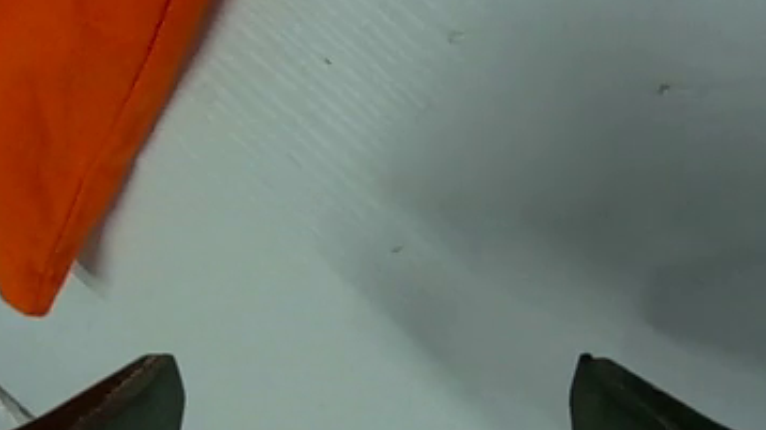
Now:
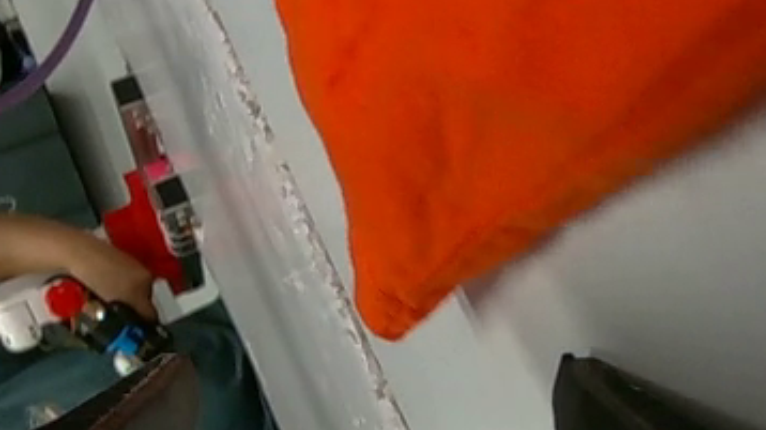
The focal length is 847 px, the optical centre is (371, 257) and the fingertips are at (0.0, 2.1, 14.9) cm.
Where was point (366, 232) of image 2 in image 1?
out of view
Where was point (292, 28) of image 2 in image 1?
out of view
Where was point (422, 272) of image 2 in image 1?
[51, 237]
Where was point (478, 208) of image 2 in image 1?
[78, 162]
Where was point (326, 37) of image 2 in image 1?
out of view
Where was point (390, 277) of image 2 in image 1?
[28, 251]
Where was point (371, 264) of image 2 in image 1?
[8, 253]
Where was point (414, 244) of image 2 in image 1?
[40, 214]
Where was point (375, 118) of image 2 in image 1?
out of view
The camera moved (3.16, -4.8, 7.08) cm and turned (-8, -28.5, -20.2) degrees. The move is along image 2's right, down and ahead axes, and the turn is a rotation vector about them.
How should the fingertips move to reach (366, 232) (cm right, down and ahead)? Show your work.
Same point in image 1: out of view, so can't triangulate
Depth ≈ 16.9 cm
Right of the camera = (x - centre x) * depth / focal length = (366 - 371) * 16.9 / 847 = -0.1 cm
Down from the camera = (y - centre y) * depth / focal length = (232 - 257) * 16.9 / 847 = -0.5 cm
Offset = (right, down, depth) - fingertips = (-0.1, -0.5, 16.9) - (0.0, 2.1, 14.9) = (-0.1, -2.6, 2.0) cm
Is that point where the fingertips would close? no
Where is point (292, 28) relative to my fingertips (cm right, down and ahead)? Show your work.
Same point in image 1: out of view, so can't triangulate
Depth ≈ 18.5 cm
Right of the camera = (x - centre x) * depth / focal length = (292 - 371) * 18.5 / 847 = -1.7 cm
Down from the camera = (y - centre y) * depth / focal length = (28 - 257) * 18.5 / 847 = -5.0 cm
Offset = (right, down, depth) - fingertips = (-1.7, -5.0, 18.5) - (0.0, 2.1, 14.9) = (-1.7, -7.1, 3.6) cm
Is that point where the fingertips would close? no
